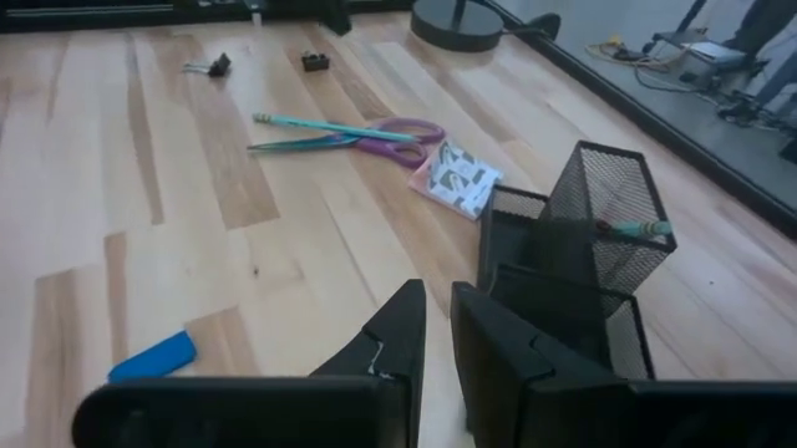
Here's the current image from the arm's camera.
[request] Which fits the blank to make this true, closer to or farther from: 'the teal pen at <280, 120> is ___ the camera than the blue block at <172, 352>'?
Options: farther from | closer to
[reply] farther from
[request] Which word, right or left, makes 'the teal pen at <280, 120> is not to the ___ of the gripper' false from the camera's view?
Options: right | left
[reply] left
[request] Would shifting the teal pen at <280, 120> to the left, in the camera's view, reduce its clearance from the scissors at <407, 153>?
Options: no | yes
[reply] no
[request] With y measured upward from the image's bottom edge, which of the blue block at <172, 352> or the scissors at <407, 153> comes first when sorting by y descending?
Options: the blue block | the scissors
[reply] the scissors
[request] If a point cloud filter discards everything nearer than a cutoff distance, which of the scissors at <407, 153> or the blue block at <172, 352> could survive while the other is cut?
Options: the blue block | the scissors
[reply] the scissors
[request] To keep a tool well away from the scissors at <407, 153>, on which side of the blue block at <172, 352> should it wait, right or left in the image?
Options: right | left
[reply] left
